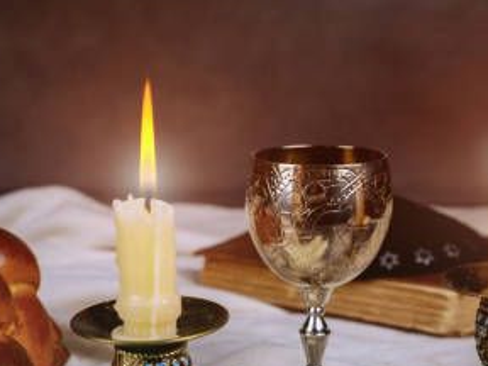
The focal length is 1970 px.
required jaw opening for the lit candle at column 144, row 246 = 0.9 inches
the lit candle at column 144, row 246 to the old book at column 348, row 299 straight line = 15.5 inches
